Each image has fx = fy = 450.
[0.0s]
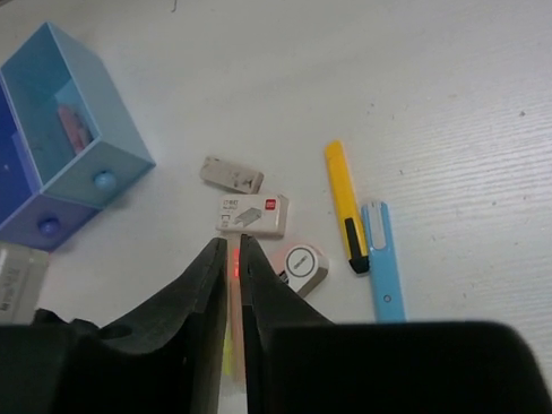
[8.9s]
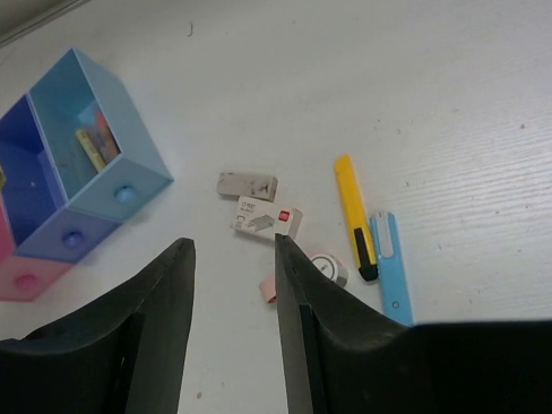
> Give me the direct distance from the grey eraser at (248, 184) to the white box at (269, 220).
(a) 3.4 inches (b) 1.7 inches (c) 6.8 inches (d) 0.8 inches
b
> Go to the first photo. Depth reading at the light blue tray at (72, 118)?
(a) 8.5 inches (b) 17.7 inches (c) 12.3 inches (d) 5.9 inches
b
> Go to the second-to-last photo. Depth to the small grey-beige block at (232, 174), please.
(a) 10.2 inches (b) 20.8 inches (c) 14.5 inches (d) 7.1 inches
c
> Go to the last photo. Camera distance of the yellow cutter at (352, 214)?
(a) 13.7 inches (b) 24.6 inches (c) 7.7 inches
a
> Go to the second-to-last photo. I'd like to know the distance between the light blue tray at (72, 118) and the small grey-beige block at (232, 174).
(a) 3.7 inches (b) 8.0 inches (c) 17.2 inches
b
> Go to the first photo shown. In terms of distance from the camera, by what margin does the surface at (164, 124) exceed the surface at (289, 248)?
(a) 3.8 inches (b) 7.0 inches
a
